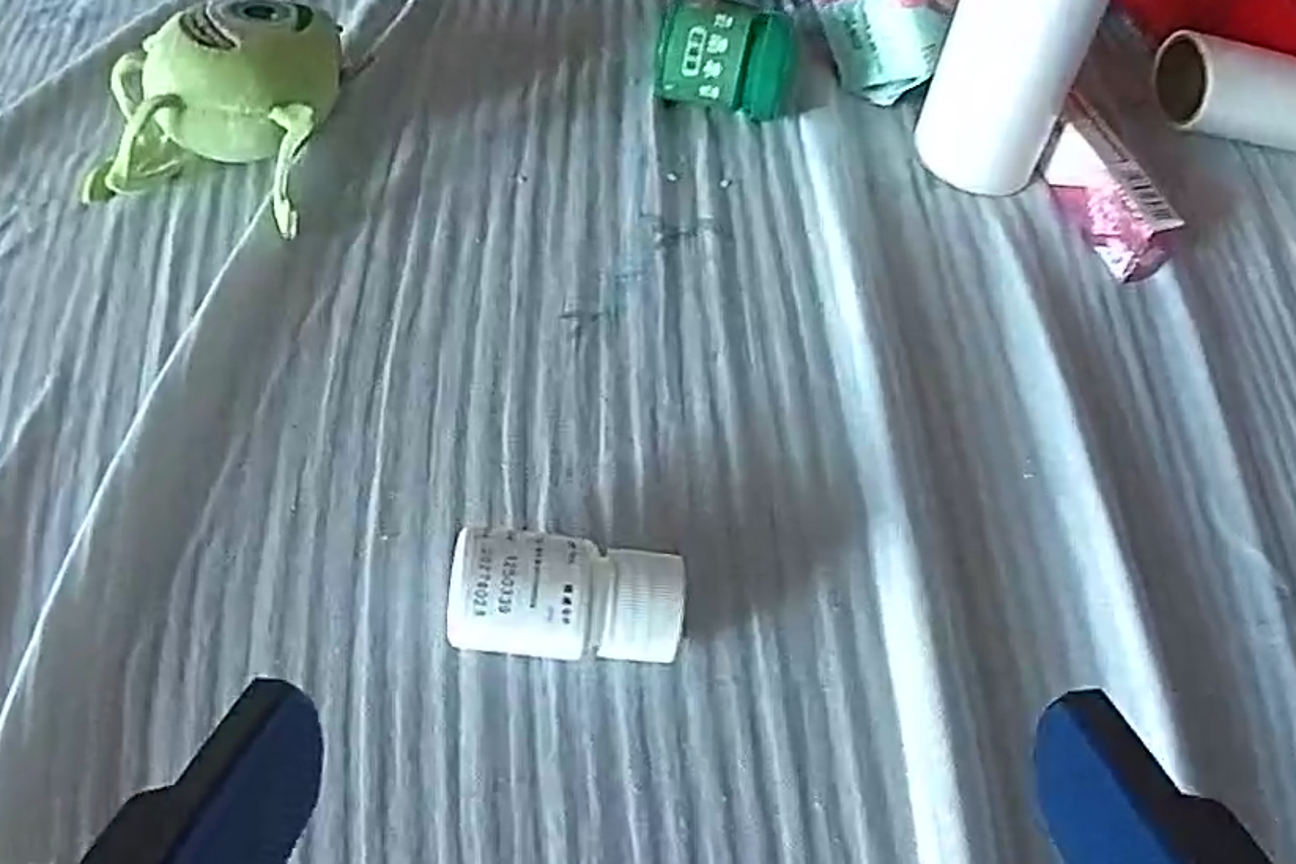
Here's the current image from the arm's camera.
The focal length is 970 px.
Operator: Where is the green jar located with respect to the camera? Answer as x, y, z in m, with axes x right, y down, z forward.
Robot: 0.017, -0.124, 0.307
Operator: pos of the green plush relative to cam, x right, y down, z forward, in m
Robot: -0.131, -0.104, 0.260
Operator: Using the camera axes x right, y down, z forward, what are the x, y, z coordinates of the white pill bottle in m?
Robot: -0.030, 0.035, 0.201
